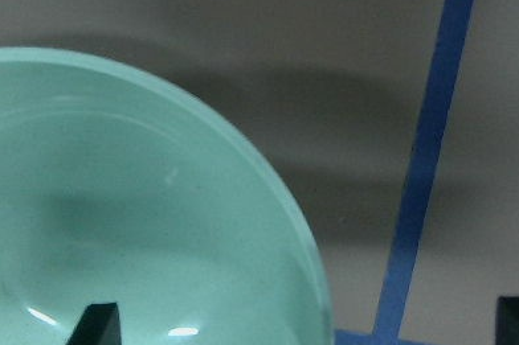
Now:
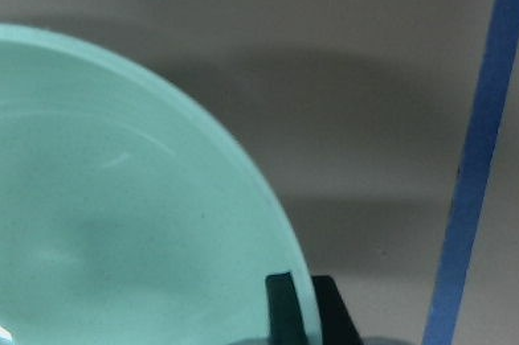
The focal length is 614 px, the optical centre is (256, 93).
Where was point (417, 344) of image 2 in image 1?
[374, 307]
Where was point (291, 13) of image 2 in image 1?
[264, 4]
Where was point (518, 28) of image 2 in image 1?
[466, 21]
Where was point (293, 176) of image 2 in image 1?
[263, 151]
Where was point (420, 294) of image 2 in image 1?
[376, 260]
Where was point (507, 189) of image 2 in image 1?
[456, 166]
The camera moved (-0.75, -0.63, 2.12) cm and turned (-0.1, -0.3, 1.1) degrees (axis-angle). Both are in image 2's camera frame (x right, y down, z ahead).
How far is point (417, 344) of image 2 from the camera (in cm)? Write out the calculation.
Match in image 1: (374, 307)
Lens distortion: small
Corrected for the turn = (374, 307) rotated by (0.1, 0.3, -1.1) degrees = (381, 304)
Disparity in y = 304 − 344 = -40 px
Pixels from centre = 304 − 93 = 211 px
Depth = (focal length × move down − pixels from centre × move ahead) / disparity = (614 × (-0.63) − 211 × 2.12) / (-40) = (-386.82 − 447.32) / (-40) = -834.14 / (-40) = 20.9 cm
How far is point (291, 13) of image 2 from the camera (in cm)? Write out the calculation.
Match in image 1: (264, 4)
Lens distortion: small
Corrected for the turn = (264, 4) rotated by (0.1, 0.3, -1.1) degrees = (265, 3)
Disparity in x = 265 − 291 = -26 px
Pixels from centre = 265 − 256 = 9 px
Depth = (focal length × move right − pixels from centre × move ahead) / disparity = (614 × (-0.75) − 9 × 2.12) / (-26) = (-460.5 − 19.08) / (-26) = -479.58 / (-26) = 18.4 cm
